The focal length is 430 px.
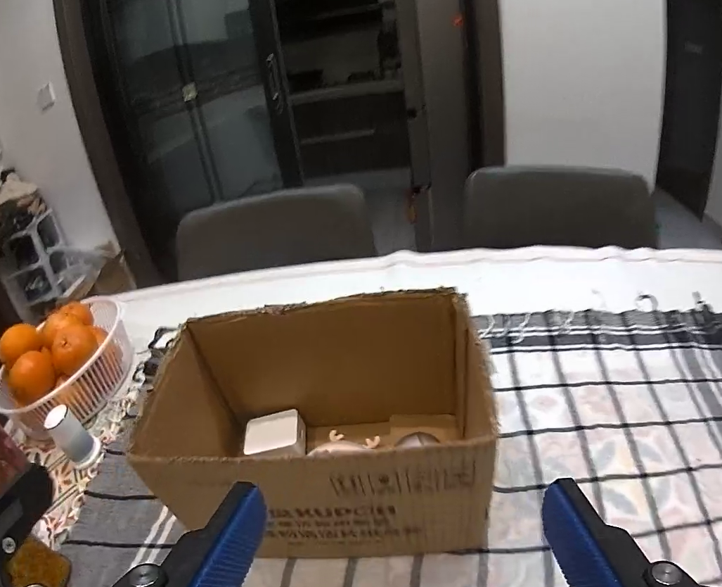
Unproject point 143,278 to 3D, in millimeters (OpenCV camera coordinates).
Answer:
(-995, -104, 1811)

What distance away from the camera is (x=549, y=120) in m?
1.29

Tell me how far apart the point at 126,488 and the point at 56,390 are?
167 millimetres

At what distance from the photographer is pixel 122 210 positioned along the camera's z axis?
1650 mm

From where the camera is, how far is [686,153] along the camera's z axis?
7.952 feet

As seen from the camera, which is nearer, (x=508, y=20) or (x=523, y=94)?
(x=508, y=20)

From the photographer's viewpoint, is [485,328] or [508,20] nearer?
[485,328]

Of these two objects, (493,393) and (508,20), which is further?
(508,20)

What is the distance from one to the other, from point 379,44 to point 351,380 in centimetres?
355.4

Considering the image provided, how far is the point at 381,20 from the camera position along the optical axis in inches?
120.79

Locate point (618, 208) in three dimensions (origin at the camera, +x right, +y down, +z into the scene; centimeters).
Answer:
(46.1, -17.4, 68.6)

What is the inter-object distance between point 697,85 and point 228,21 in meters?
2.88

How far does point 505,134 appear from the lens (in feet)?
4.40

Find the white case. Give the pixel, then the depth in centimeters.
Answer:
[272, 433], 37.9 centimeters

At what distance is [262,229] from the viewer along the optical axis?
748 mm

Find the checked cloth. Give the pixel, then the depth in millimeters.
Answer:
(642,449), 329 millimeters

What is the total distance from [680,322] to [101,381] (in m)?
0.79

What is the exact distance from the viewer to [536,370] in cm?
44.5

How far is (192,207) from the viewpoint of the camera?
5.636ft
